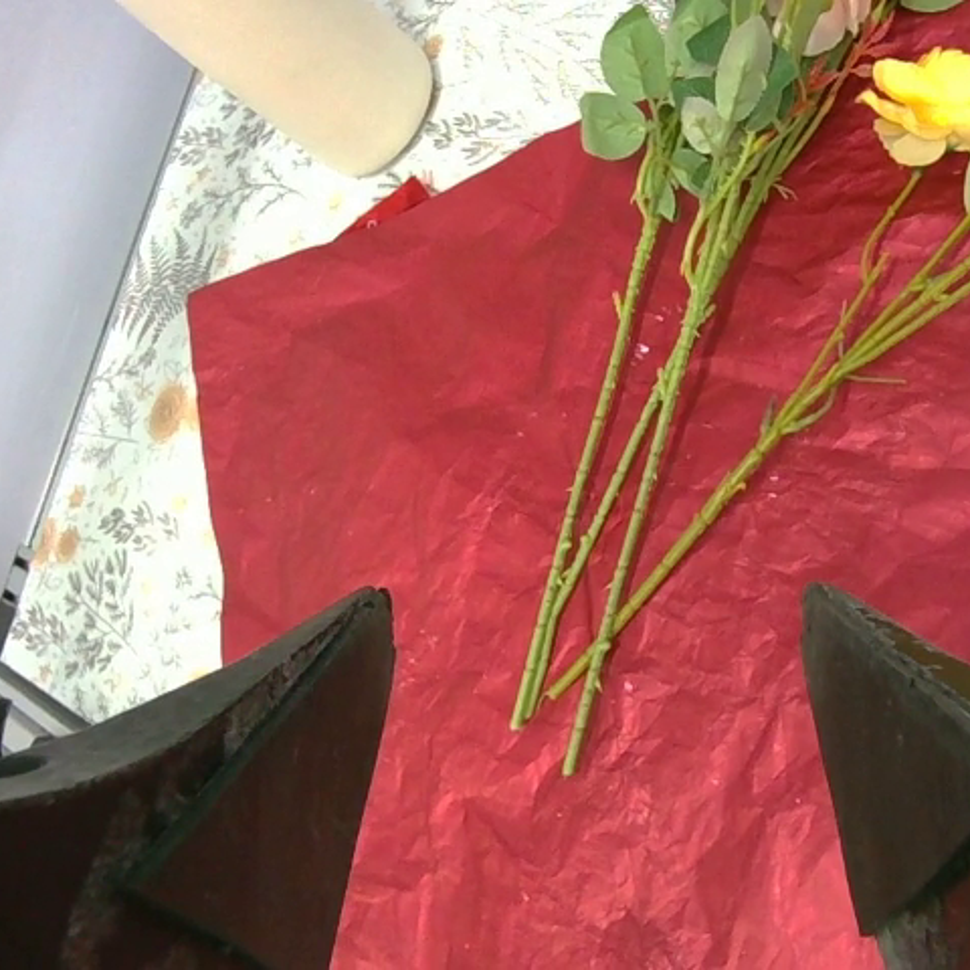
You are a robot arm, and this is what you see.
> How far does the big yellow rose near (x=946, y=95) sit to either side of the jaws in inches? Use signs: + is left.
-5.4
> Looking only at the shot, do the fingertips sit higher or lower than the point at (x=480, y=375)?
lower
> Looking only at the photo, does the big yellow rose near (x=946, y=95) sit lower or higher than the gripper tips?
higher
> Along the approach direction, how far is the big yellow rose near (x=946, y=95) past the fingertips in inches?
10.3
